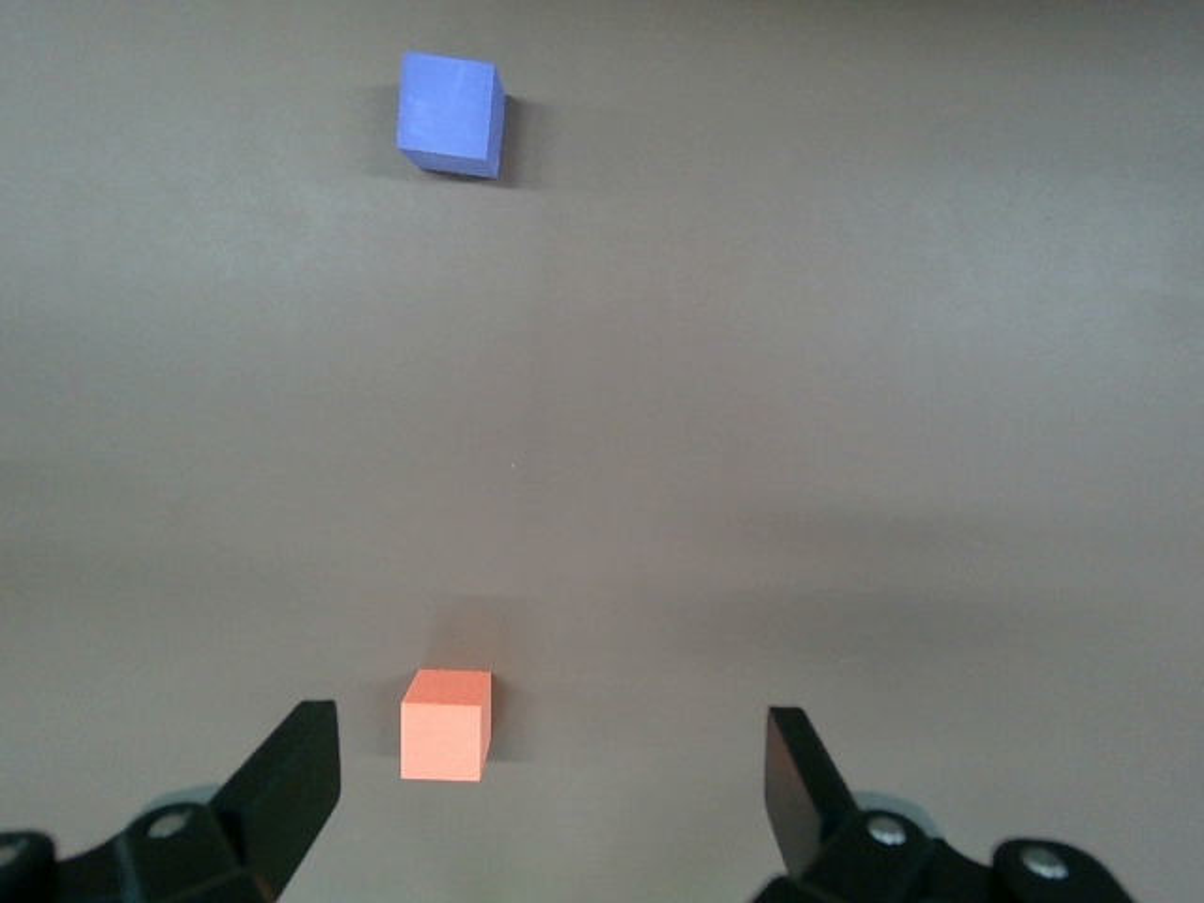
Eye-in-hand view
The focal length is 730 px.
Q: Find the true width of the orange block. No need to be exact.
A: It's about 70 millimetres across.
